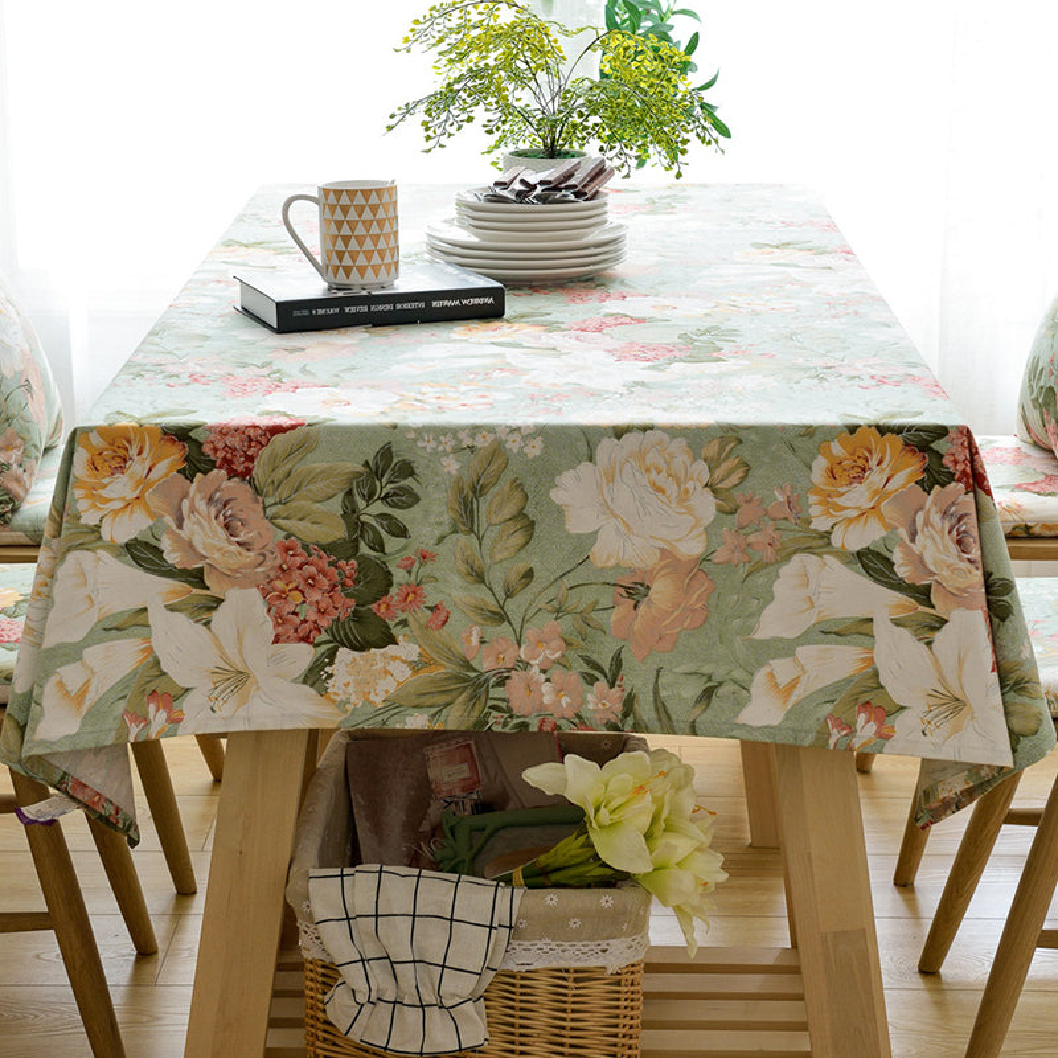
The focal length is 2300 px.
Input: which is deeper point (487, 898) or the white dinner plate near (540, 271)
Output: The white dinner plate near (540, 271).
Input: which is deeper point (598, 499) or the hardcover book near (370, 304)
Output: The hardcover book near (370, 304).
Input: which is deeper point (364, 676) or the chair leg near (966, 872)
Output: The chair leg near (966, 872).
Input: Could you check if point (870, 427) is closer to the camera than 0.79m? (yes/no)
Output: No.
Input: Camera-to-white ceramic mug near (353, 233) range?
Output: 2.22m.
